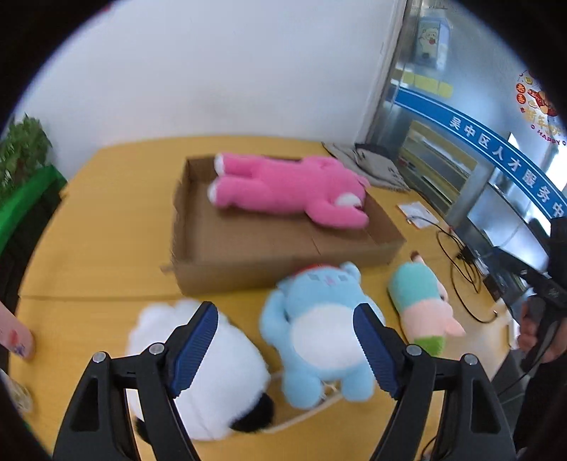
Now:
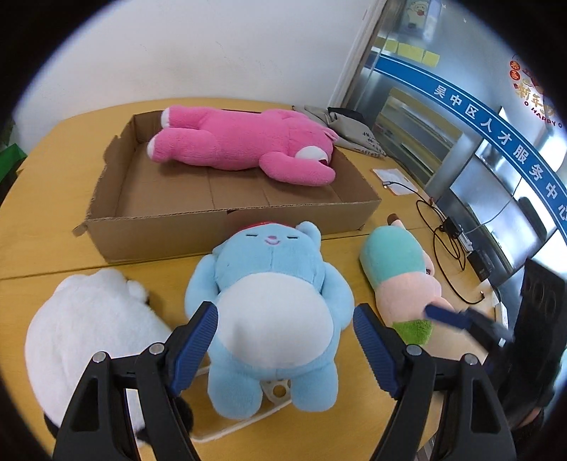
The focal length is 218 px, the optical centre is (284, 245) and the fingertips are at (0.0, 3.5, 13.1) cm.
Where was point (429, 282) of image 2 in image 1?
[442, 306]
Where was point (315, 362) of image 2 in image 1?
[361, 363]
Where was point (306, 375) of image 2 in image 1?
[353, 374]
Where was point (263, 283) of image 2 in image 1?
[322, 312]
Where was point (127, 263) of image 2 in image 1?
[203, 295]
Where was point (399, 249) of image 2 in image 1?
[418, 280]
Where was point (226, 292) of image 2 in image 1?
[296, 319]
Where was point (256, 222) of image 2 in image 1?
[309, 264]
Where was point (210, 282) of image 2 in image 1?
[284, 312]
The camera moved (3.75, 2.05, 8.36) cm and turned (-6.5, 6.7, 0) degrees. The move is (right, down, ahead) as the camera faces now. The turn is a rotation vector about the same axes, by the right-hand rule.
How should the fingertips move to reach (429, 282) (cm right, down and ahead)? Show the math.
In image 1: (442, 306)
Lens distortion: too large to triangulate
Estimated depth ≈ 23.9 cm
Right of the camera ≈ 19.1 cm
Down from the camera ≈ 4.9 cm
Offset = (right, down, depth) - fingertips = (19.1, 4.9, 23.9) - (0.0, 3.5, 13.1) = (19.1, 1.4, 10.8) cm
Between the fingers? no
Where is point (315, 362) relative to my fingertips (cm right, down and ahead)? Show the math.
In image 1: (361, 363)
Lens distortion: too large to triangulate
Estimated depth ≈ 15.5 cm
Right of the camera ≈ 2.5 cm
Down from the camera ≈ 9.3 cm
Offset = (right, down, depth) - fingertips = (2.5, 9.3, 15.5) - (0.0, 3.5, 13.1) = (2.5, 5.8, 2.4) cm
Between the fingers? no
